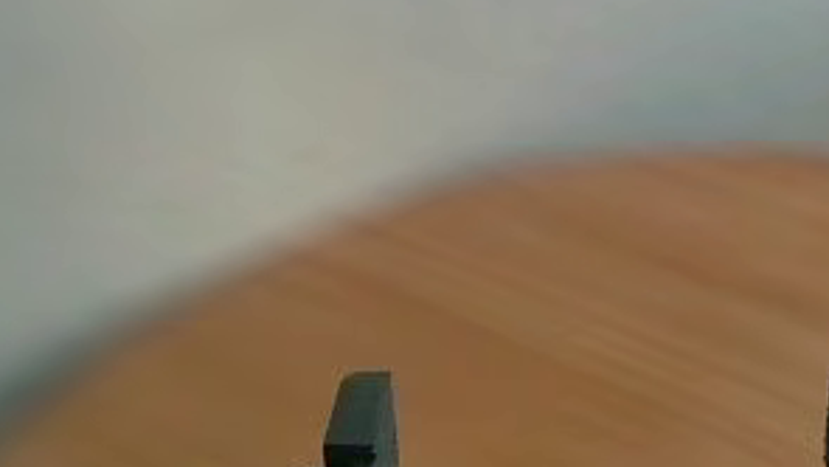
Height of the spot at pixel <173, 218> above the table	31 mm
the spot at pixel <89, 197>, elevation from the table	58 mm
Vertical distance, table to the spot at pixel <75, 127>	92 mm
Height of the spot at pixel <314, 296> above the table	0 mm
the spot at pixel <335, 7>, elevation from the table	105 mm
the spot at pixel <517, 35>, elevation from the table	52 mm
